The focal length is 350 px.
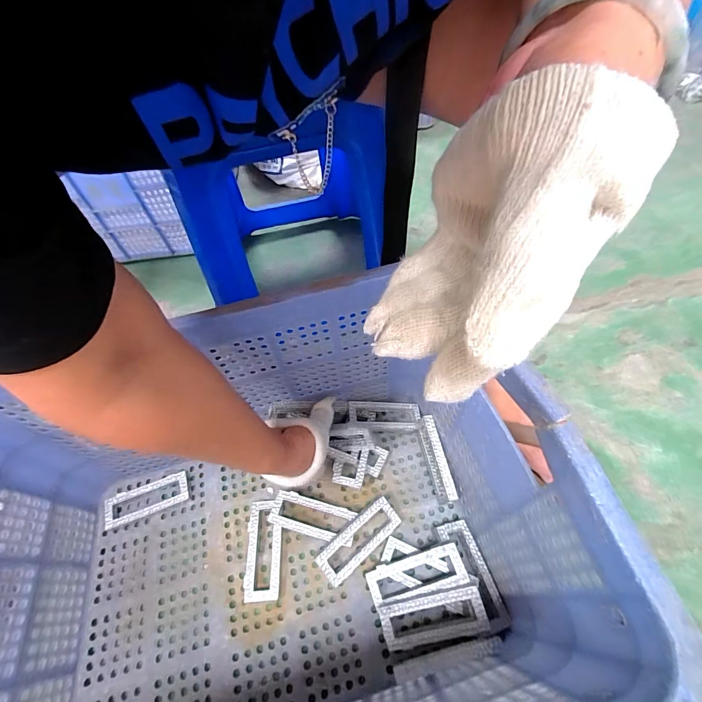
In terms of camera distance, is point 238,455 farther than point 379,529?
No

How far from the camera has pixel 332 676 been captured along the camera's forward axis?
0.39 meters

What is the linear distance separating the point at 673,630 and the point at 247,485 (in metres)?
0.46

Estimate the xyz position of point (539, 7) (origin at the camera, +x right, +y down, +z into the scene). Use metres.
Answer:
(0.073, -0.133, 0.136)

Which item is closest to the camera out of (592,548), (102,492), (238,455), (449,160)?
(449,160)

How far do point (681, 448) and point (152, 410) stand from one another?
681 mm

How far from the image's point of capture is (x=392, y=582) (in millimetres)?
430

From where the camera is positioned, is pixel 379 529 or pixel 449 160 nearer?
pixel 449 160

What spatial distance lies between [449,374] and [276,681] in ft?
1.46

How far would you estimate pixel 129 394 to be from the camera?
209mm

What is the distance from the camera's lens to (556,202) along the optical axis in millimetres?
109

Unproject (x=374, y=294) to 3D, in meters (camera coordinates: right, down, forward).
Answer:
(0.024, -0.057, 0.358)

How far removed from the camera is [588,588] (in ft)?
0.80

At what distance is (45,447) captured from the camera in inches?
16.74

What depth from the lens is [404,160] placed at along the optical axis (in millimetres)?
334

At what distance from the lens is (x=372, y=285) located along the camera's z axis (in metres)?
0.35

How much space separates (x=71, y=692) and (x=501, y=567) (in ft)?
1.60

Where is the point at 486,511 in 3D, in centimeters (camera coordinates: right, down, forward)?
(15.0, 17.8, 39.0)

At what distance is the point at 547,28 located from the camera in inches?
5.43

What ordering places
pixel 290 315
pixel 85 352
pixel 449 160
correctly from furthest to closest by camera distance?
pixel 290 315 > pixel 85 352 > pixel 449 160

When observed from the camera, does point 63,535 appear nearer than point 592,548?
No

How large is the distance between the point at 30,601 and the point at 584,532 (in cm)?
52.9

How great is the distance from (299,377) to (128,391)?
0.807 ft
